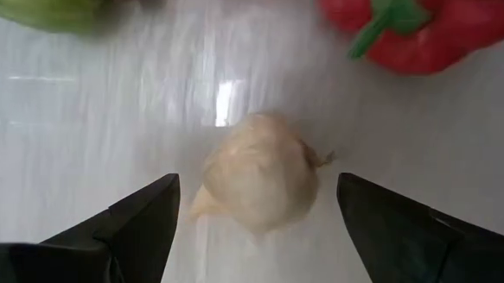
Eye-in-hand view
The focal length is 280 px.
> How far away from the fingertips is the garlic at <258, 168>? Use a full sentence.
Measured at the fingertips, my distance to the garlic at <258, 168> is 0.008 m.
